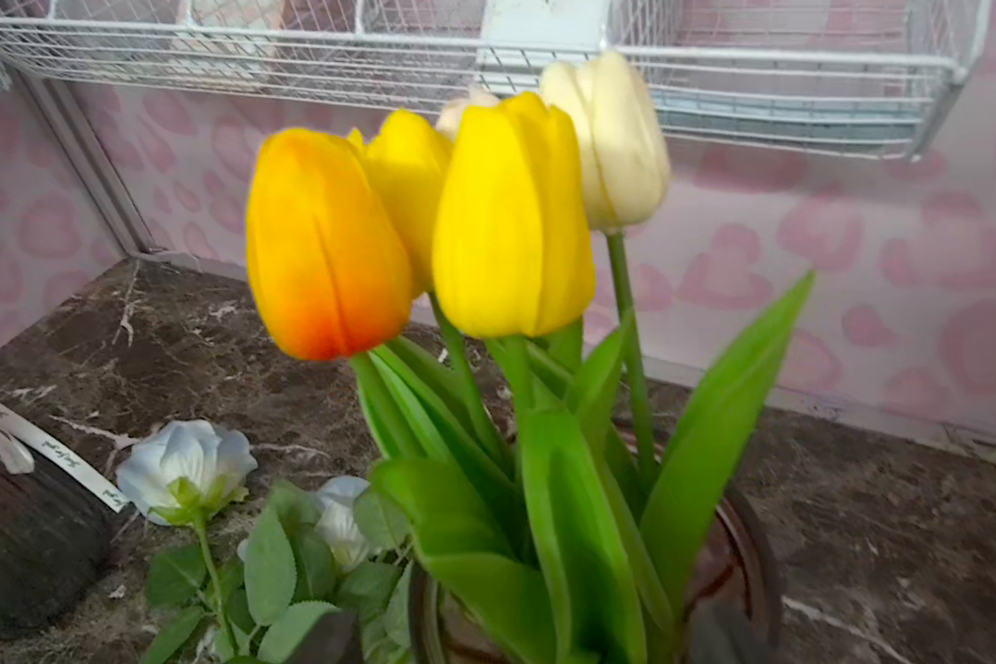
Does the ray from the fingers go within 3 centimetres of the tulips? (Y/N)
N.
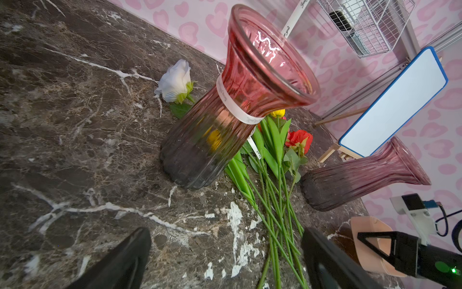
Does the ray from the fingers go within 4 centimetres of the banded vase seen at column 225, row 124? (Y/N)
Y.
